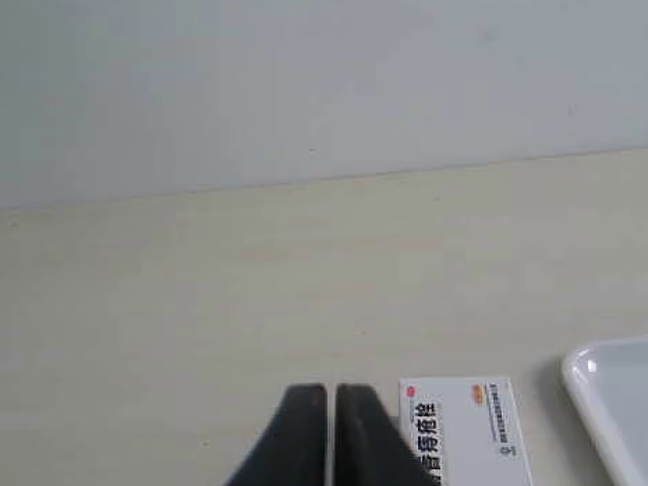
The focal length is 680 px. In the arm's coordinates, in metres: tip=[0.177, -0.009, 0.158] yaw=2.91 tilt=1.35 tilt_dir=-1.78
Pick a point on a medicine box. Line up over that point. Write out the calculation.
Medicine box: at (471, 468)
Where the gripper would land: below the picture
Offset right in the picture ≈ 0.047 m
Offset up in the picture ≈ 0.140 m
Picture right, in the arm's axes = (cos(yaw), sin(yaw)) = (cos(2.91), sin(2.91)) = (-0.973, 0.230)
Picture up, in the arm's axes = (-sin(yaw), cos(yaw)) = (-0.230, -0.973)
Move = offset right · picture right + offset up · picture up = 0.047 · (-0.973, 0.230) + 0.140 · (-0.230, -0.973) = (-0.078, -0.125) m
New position = tip + move = (0.177, -0.009) + (-0.078, -0.125) = (0.099, -0.134) m
Distance to move = √((-0.078)² + (-0.125)²) = 0.147 m
Already lined up (within 0.02 m)? 0.147 ≥ 0.02, so no
